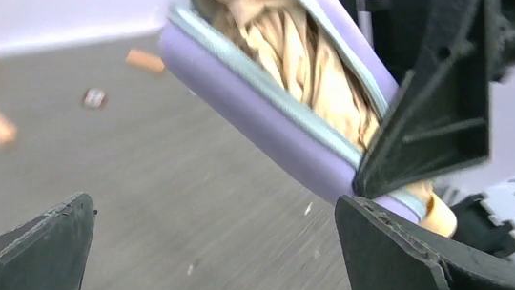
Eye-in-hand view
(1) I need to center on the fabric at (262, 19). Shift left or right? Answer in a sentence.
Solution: Relative to the end effector, the fabric at (262, 19) falls on the right.
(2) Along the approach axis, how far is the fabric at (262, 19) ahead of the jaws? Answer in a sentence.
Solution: The fingertips would draw even with the fabric at (262, 19) after a forward move of 70 millimetres.
